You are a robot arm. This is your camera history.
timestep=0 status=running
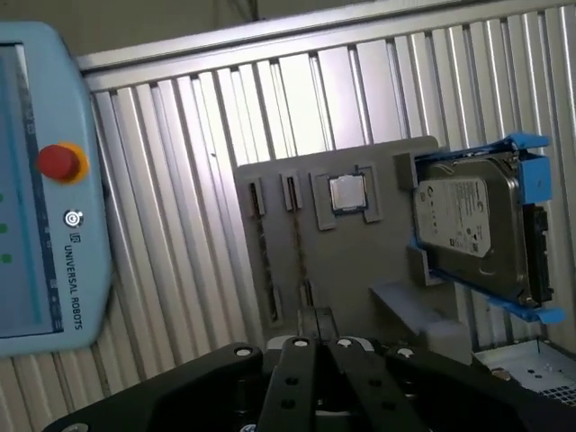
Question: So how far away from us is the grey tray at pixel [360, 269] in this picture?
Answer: ~0.364 m

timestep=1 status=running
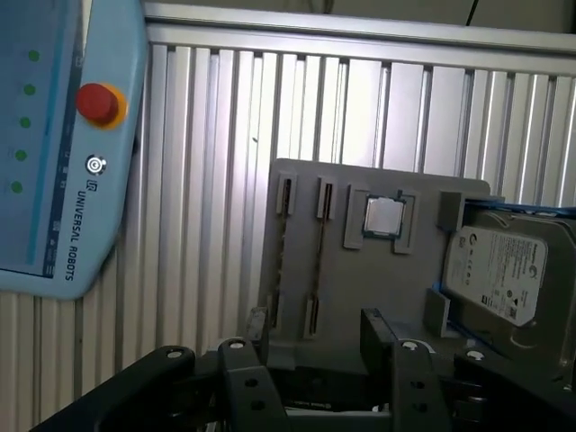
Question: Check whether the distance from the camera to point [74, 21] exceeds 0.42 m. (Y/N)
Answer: N

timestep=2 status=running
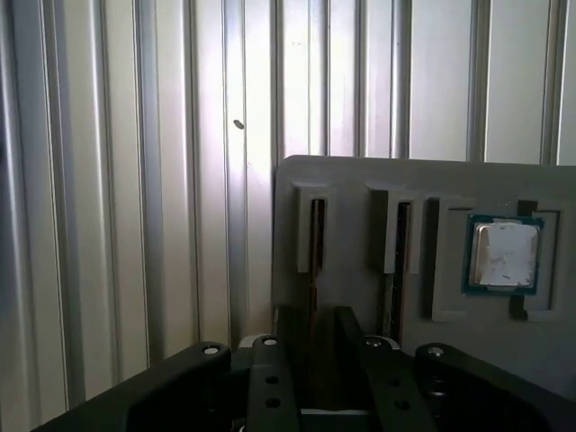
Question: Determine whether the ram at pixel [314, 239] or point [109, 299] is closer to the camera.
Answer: The ram at pixel [314, 239]

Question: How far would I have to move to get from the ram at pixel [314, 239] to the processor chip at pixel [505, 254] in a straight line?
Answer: ~0.090 m

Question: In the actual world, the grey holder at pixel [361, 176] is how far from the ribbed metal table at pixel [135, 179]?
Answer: ~0.106 m

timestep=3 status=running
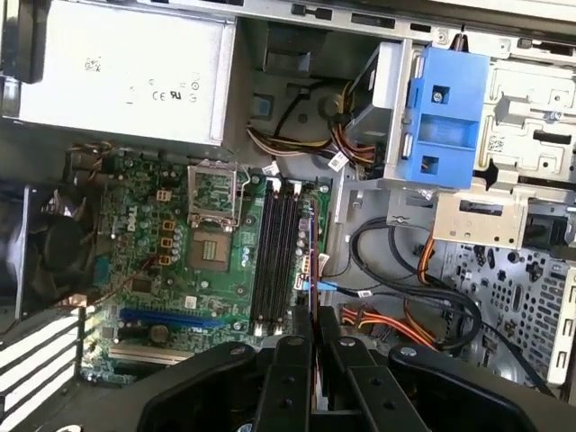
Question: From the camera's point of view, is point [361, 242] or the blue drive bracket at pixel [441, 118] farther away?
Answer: Point [361, 242]

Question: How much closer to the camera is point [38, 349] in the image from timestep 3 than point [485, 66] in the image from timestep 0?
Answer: 0.048 m

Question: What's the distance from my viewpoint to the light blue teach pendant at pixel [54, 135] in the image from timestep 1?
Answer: ~0.300 m

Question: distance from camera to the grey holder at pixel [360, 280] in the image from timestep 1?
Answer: ~0.337 m

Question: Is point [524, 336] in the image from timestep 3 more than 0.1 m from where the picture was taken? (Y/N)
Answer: Y

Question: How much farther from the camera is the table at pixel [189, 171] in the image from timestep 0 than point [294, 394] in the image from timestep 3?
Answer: 0.270 m

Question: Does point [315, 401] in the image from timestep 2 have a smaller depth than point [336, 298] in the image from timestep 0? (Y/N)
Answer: Y

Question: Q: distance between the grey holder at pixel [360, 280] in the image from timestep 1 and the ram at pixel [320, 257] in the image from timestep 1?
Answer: ~0.046 m

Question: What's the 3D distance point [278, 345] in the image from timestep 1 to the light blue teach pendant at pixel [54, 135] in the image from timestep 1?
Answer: ~0.274 m

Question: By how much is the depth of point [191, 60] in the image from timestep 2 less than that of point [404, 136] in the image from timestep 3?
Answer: 0.061 m

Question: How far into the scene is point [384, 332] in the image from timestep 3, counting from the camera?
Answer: ~0.327 m

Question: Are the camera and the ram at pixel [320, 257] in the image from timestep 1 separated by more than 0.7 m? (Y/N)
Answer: N

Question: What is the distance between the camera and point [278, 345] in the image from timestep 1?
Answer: ~0.341 m

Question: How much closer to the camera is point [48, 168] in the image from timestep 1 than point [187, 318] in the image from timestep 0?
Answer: 0.064 m

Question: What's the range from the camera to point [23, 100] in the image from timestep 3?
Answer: ~0.221 m

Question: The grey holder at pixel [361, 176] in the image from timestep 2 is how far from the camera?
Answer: ~0.165 m

